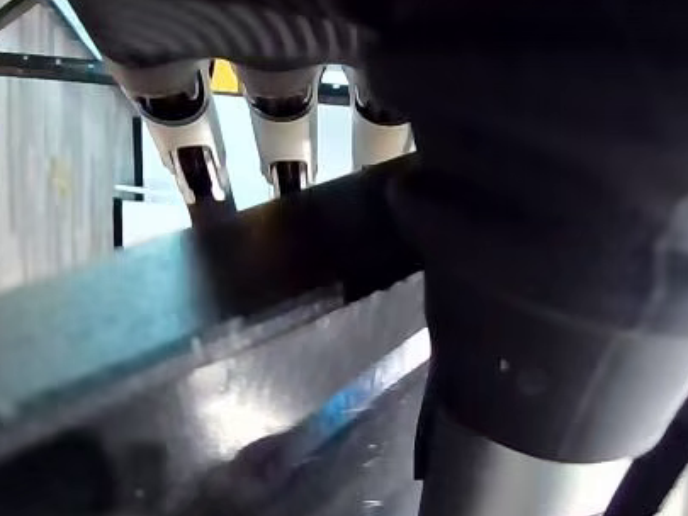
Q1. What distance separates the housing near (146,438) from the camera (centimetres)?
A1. 9.2 centimetres

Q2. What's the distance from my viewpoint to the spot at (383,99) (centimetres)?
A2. 7.0 centimetres

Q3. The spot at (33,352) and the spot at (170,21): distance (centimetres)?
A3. 5.6 centimetres

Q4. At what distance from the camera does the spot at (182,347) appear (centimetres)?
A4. 8.0 centimetres

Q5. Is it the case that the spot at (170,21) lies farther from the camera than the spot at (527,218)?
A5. yes

